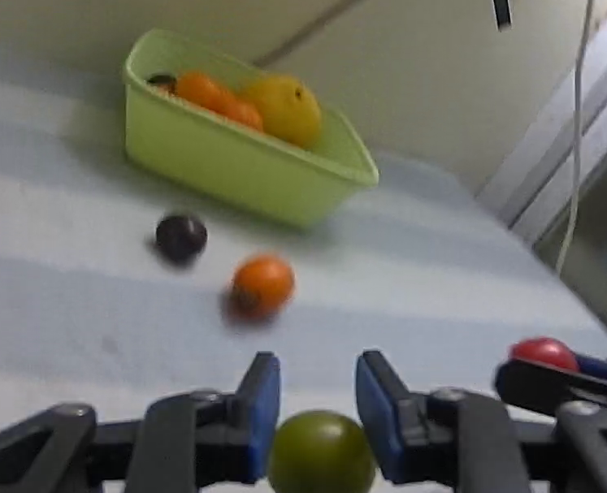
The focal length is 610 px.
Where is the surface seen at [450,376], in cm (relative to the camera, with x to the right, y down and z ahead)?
(8.6, 7.7, 34.2)

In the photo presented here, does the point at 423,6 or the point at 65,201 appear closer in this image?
the point at 65,201

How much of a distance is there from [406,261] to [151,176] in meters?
0.194

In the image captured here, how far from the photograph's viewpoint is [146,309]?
0.853ft

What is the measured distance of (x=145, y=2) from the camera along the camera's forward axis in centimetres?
43.4

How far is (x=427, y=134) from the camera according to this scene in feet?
2.195

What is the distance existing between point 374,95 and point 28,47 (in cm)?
33.9

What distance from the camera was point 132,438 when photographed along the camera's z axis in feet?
0.318

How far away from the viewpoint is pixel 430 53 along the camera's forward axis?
59.0cm

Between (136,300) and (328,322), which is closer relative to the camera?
(136,300)

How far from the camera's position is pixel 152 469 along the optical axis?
0.080 meters

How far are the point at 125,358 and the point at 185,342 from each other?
0.033 metres

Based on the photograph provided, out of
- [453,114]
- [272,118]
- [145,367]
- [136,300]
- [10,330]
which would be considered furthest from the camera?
[453,114]

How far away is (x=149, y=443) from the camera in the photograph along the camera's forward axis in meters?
0.089

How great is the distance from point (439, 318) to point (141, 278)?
0.205 metres

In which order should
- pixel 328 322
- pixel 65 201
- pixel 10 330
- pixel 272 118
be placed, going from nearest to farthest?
pixel 10 330, pixel 65 201, pixel 328 322, pixel 272 118

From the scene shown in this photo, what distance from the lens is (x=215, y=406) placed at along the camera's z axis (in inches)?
4.40

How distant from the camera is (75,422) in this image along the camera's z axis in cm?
9.4

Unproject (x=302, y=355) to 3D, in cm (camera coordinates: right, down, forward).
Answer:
(-0.1, 5.3, 29.2)

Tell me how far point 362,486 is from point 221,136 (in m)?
0.238

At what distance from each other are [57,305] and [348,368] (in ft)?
0.476

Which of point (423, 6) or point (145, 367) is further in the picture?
point (423, 6)

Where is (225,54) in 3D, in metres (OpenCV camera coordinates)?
(-0.065, -0.157, 0.478)
